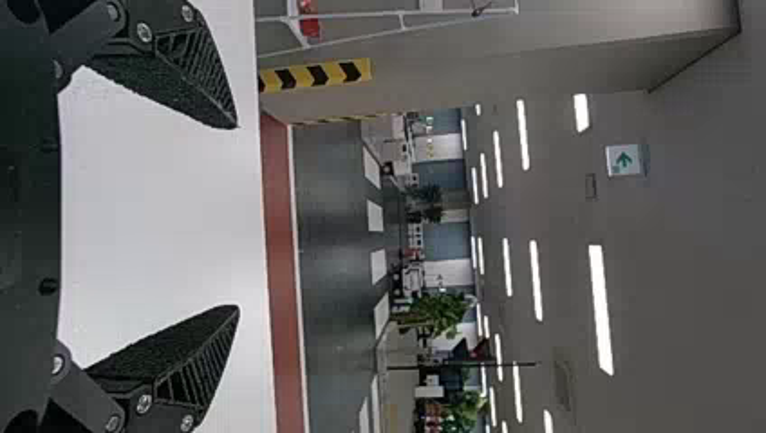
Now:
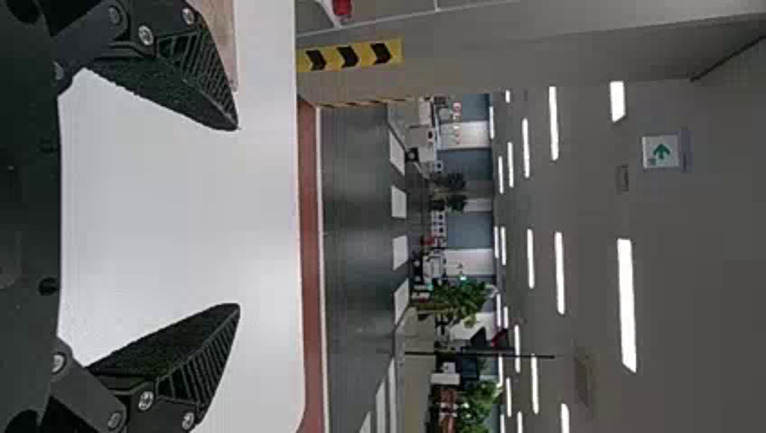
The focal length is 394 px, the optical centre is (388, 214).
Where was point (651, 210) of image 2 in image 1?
[618, 216]
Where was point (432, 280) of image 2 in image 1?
[412, 293]
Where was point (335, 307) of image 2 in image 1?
[313, 326]
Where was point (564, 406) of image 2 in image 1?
[547, 413]
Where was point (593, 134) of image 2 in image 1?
[561, 144]
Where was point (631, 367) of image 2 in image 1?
[608, 370]
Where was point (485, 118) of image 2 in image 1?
[457, 130]
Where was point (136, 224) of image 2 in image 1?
[84, 263]
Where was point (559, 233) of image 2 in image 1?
[533, 241]
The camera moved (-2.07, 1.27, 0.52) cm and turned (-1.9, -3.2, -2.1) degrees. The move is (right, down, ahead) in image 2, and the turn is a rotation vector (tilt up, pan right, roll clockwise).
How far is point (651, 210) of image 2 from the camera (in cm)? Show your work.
Match in image 1: (618, 216)
Lens distortion: small
With the camera's turn undone = (618, 216) rotated by (1.9, 3.2, 2.1) degrees = (649, 212)
Parallax in x = 649 - 651 = -2 px, too small to triangulate
Estimated depth ~ 326.8 cm
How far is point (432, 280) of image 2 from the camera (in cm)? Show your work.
Match in image 1: (412, 293)
Lens distortion: small
With the camera's turn undone = (412, 293) rotated by (1.9, 3.2, 2.1) degrees = (431, 281)
Parallax in x = 431 - 432 = -1 px, too small to triangulate
Estimated depth ~ 976.9 cm
